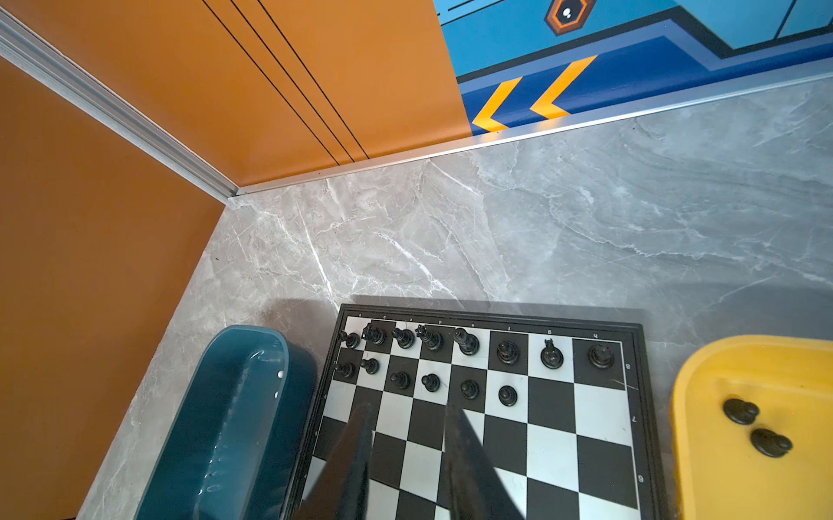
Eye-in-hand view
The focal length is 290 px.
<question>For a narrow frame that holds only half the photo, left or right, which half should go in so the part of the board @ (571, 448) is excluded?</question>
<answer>left</answer>
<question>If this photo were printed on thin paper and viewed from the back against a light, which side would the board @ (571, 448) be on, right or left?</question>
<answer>left</answer>
